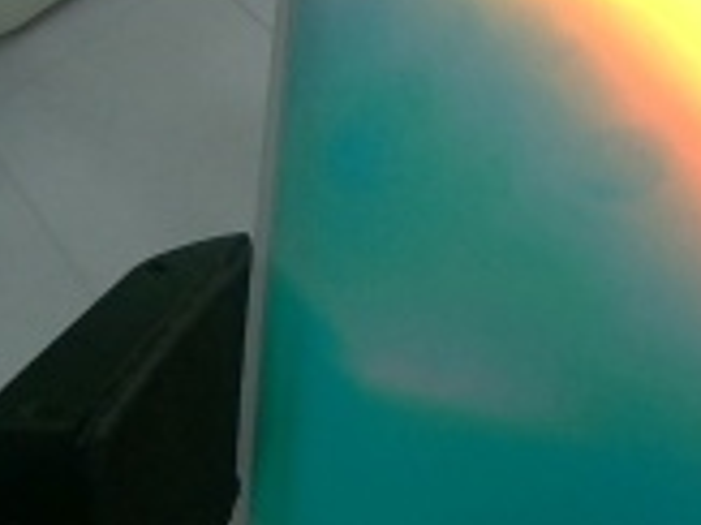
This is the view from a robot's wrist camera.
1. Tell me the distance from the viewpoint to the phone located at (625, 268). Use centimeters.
7.7 centimeters
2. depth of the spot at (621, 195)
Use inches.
3.0 inches
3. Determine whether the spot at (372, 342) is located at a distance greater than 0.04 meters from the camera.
Yes
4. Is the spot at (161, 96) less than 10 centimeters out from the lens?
No
